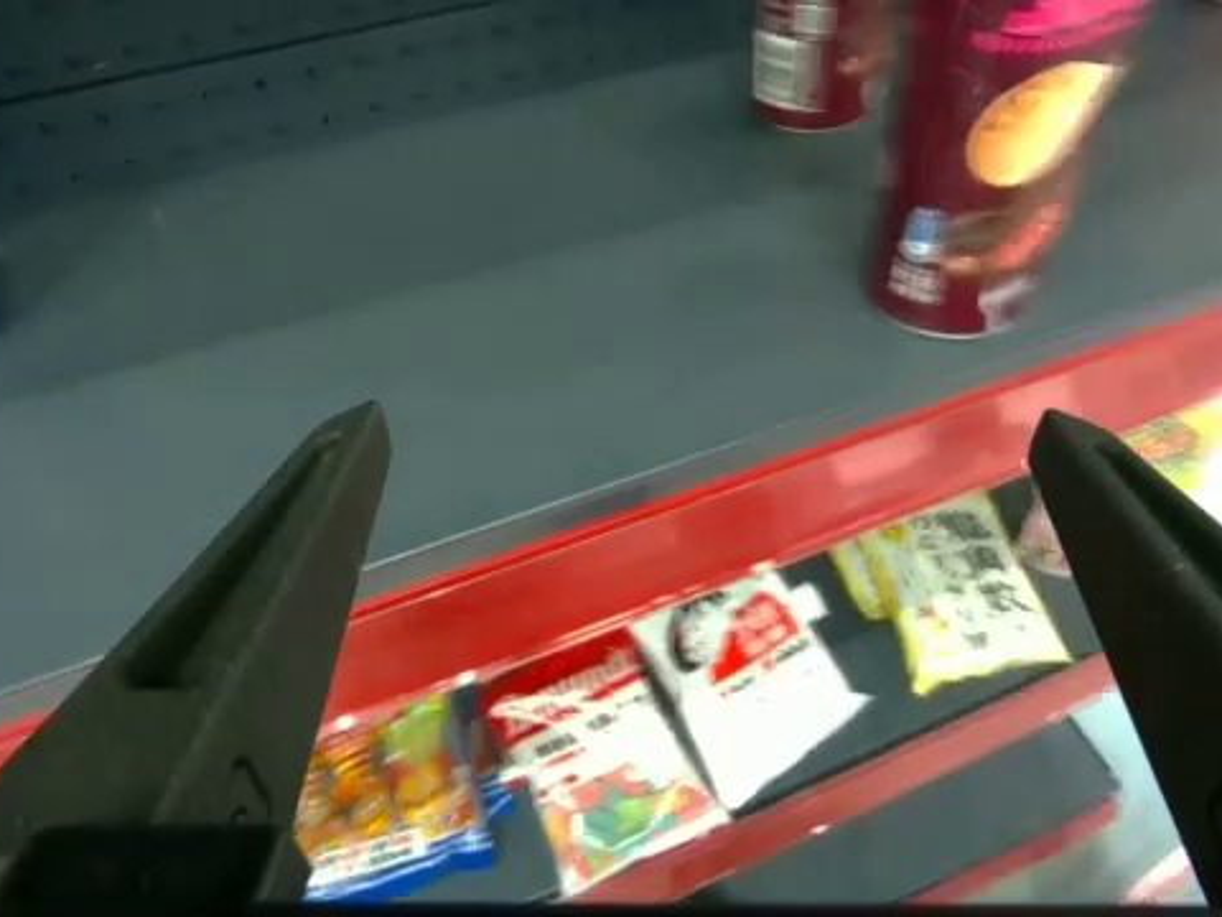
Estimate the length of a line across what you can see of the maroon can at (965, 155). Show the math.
Physical size ≈ 6.1 cm
Edges: (891, 144), (1077, 173)
Size in pixels = √((1077 - 891)² + (173 - 144)²) = 188 px
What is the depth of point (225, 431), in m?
0.311
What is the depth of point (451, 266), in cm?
37.1
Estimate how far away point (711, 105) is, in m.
0.454
